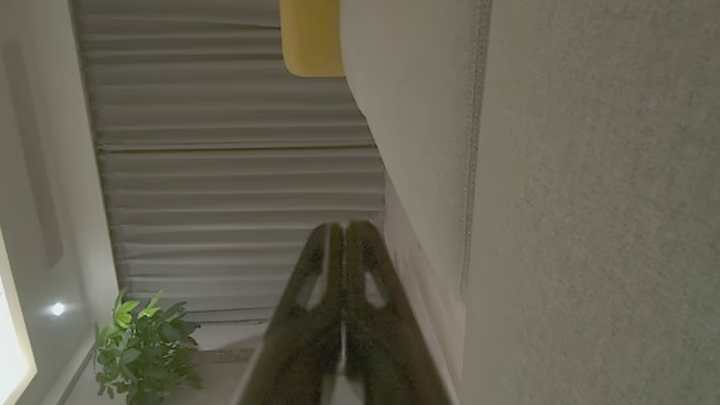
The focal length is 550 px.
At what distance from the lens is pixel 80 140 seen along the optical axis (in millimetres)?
3499

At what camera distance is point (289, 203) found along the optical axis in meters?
3.945

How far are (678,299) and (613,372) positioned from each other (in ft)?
0.167

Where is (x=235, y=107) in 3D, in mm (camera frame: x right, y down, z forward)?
(-845, -645, 3675)

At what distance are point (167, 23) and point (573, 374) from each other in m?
3.675

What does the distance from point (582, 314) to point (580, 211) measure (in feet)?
0.146

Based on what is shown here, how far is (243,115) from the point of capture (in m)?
3.696

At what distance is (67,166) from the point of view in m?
3.529

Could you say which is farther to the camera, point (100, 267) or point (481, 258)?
point (100, 267)

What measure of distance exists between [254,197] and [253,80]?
828 mm

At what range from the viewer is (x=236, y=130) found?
3.730 meters

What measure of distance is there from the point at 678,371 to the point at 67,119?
3.862 meters

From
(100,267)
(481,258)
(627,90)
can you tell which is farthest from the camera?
(100,267)

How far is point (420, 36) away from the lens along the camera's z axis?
0.686 m

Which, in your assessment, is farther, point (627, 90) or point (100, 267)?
point (100, 267)

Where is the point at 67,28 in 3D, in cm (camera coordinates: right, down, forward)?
(-179.3, -106.8, 326.2)

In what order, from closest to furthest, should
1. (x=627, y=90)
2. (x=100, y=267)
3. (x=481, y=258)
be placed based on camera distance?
1. (x=627, y=90)
2. (x=481, y=258)
3. (x=100, y=267)

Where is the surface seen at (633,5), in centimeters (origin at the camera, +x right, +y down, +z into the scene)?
(10.0, -7.2, 20.1)

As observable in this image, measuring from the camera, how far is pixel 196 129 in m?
3.701

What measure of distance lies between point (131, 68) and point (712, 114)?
381.9 cm

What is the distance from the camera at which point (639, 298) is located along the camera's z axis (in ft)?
0.662

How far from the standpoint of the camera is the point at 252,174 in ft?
12.603
